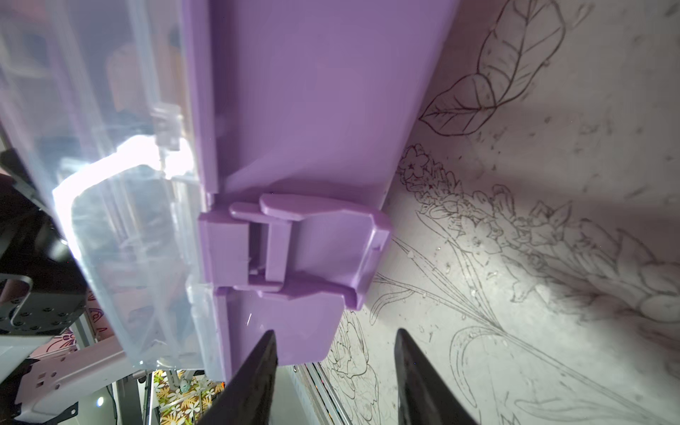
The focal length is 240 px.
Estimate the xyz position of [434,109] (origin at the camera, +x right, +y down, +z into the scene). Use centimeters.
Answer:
(5.5, -5.1, 13.1)

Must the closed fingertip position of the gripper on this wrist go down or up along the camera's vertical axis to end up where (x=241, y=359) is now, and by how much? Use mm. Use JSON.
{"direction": "down", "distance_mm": 29}

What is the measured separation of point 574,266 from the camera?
0.296ft

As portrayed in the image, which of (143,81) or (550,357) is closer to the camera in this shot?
(143,81)

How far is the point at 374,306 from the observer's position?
0.654 feet

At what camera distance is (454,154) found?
0.407 feet

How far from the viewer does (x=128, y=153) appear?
0.242 feet

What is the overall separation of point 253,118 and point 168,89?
2.2 cm

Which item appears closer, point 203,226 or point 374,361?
point 203,226

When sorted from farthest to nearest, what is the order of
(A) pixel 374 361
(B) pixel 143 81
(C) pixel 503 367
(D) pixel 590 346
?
(A) pixel 374 361 > (C) pixel 503 367 > (D) pixel 590 346 > (B) pixel 143 81

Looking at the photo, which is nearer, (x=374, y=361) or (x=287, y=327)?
(x=287, y=327)

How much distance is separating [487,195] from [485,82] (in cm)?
4.8

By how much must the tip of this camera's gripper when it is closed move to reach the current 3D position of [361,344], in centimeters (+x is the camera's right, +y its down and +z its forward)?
(2.5, 6.9, 12.9)

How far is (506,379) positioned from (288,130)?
14.7cm

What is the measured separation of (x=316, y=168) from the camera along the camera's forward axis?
0.277ft

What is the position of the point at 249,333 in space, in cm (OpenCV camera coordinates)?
(-4.5, 6.1, 12.6)

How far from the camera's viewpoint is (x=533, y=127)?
0.312 feet

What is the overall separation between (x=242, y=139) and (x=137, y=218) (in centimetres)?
5.2

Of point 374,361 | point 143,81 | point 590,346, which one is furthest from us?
point 374,361

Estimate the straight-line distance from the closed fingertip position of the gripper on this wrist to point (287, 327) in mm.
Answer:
42

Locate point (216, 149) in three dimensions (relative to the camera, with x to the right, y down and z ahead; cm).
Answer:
(-3.6, -1.7, 7.3)

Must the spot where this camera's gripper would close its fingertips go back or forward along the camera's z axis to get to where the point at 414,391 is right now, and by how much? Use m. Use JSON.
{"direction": "back", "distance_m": 0.022}

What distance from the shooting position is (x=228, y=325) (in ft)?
0.389

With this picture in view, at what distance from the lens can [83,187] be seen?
78 mm

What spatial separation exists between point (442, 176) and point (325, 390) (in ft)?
1.010

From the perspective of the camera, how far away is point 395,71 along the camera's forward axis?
71mm

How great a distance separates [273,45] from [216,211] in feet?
0.171
